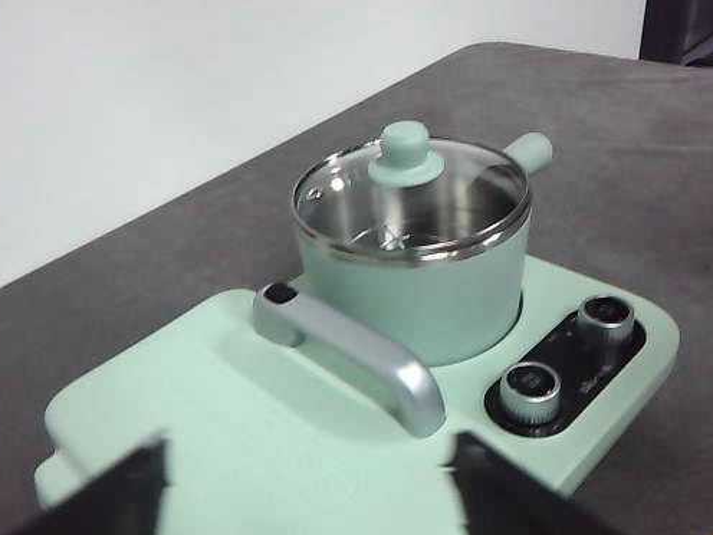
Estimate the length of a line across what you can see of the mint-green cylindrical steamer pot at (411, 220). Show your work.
Physical size ≈ 15.4 cm
Edge pixels: (291, 208), (524, 257)
Apparent size = sqrt((524 - 291)^2 + (257 - 208)^2) = 238 px
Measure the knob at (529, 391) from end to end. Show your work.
Physical size ≈ 3.7 cm
Edge pixels: (529, 361), (529, 424)
Apparent size = 424 - 361 = 63 px
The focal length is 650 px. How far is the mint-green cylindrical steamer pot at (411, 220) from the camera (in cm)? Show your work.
Distance from the camera = focal length * physical size / apparent size = 650 * 15.4 / 238 = 42.1 cm
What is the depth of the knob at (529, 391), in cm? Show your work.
Distance from the camera = focal length * physical size / apparent size = 650 * 3.7 / 63 = 38.2 cm
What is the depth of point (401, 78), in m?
1.004
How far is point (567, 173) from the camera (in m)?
0.711
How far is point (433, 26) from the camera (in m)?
1.010
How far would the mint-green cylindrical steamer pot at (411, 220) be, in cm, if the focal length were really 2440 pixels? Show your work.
Distance from the camera = focal length * physical size / apparent size = 2440 * 15.4 / 238 = 157.9 cm
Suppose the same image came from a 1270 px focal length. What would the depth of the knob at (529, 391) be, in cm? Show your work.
Distance from the camera = focal length * physical size / apparent size = 1270 * 3.7 / 63 = 74.6 cm
